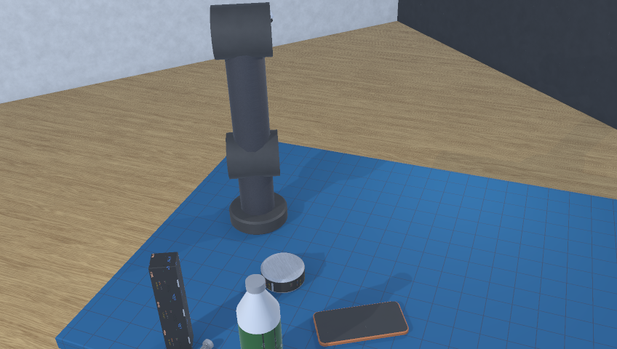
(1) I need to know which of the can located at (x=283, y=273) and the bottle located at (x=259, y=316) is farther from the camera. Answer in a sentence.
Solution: Comparing the bottle located at (x=259, y=316) and the can located at (x=283, y=273), the more distant object is the can.
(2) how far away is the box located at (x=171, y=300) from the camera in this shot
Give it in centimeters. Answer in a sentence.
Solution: The distance between the lens and the box located at (x=171, y=300) is 96.6cm.
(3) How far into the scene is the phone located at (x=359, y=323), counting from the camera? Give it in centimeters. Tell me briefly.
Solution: The phone located at (x=359, y=323) is at a depth of 106.7cm.
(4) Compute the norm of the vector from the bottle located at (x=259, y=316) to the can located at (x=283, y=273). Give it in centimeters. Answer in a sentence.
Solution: The distance of the bottle located at (x=259, y=316) from the can located at (x=283, y=273) is about 24.5cm.
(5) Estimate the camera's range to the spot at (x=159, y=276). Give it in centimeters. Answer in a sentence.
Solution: Along the camera's viewing axis, the spot at (x=159, y=276) is 93.7cm out.
